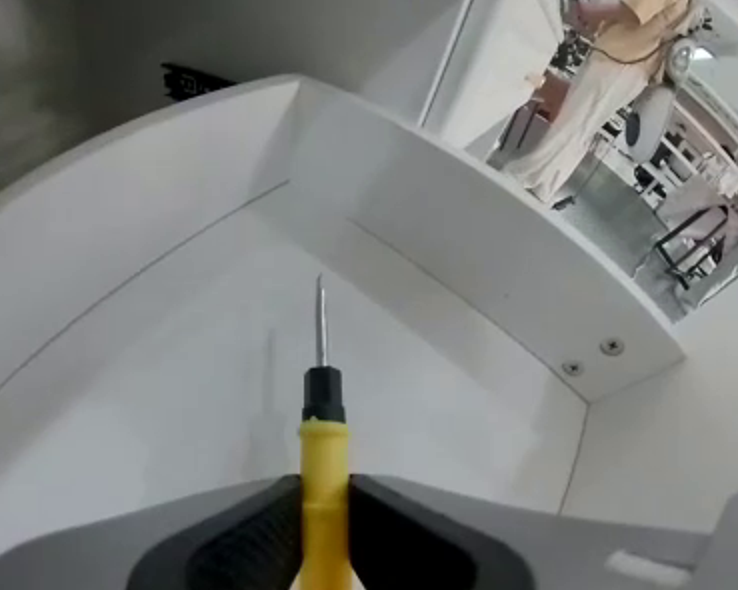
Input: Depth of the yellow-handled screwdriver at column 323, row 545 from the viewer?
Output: 8.5 cm
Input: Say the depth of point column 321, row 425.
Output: 10.3 cm
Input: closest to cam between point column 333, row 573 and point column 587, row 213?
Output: point column 333, row 573
